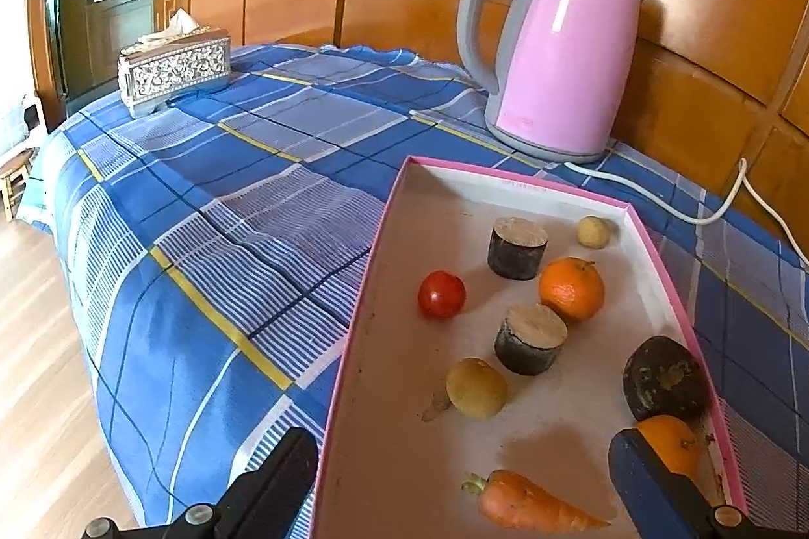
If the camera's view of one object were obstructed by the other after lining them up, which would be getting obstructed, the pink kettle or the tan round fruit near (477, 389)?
the pink kettle
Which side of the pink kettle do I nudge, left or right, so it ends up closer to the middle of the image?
right
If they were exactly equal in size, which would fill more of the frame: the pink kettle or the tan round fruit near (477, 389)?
the tan round fruit
